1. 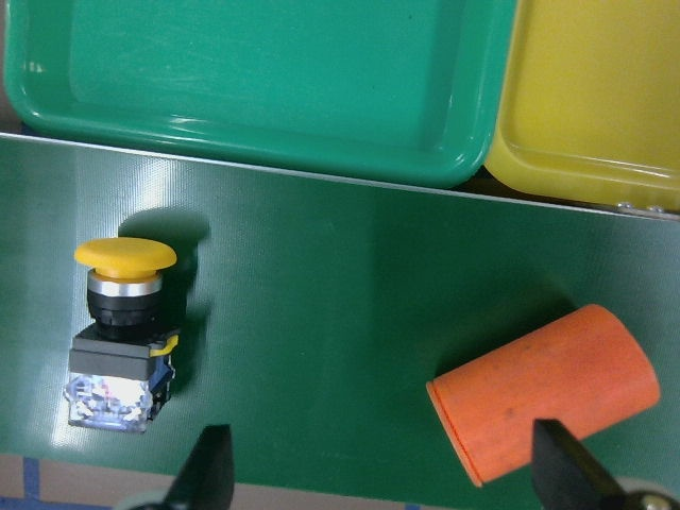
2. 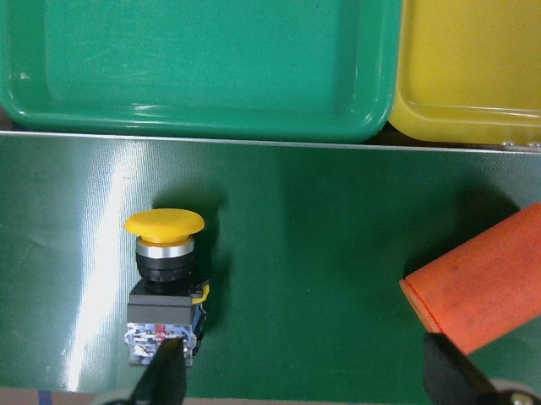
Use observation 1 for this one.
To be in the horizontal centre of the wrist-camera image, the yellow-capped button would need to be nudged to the right.
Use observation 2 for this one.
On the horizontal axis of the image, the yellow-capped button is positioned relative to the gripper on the left.
